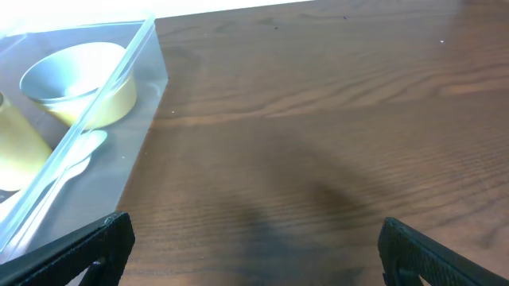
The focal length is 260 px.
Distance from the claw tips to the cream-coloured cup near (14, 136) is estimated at 25.5 centimetres.
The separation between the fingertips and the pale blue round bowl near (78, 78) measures 36.8 centimetres.
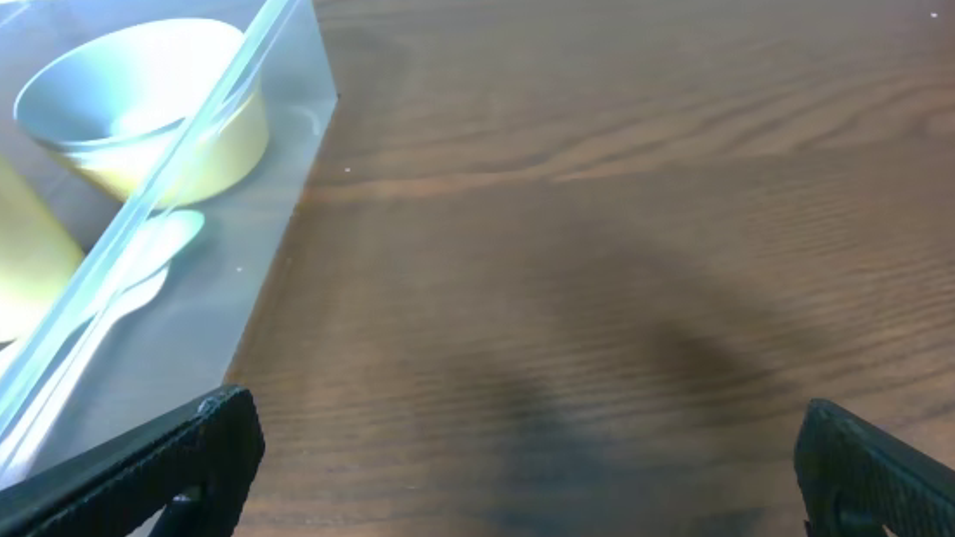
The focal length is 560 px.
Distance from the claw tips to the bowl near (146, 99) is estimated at 36.7 centimetres.
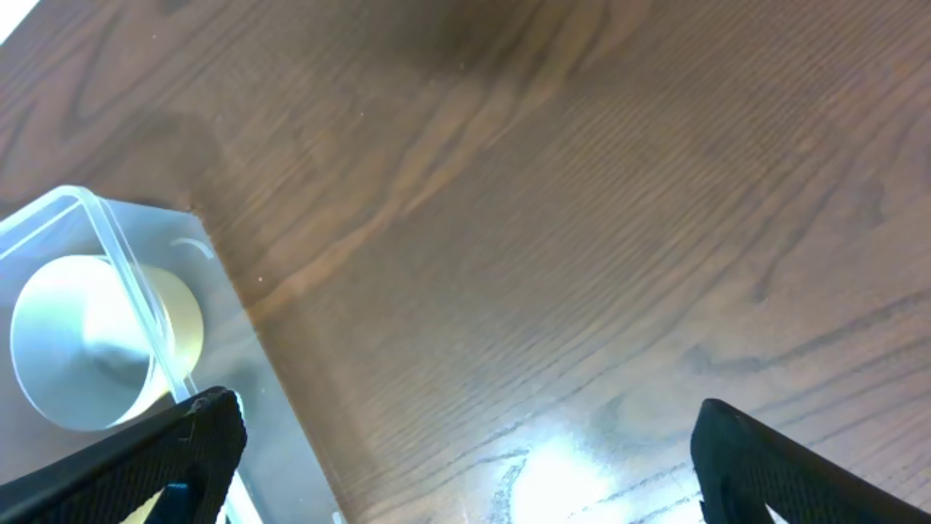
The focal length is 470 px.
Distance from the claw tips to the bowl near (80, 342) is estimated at 39.7 centimetres.
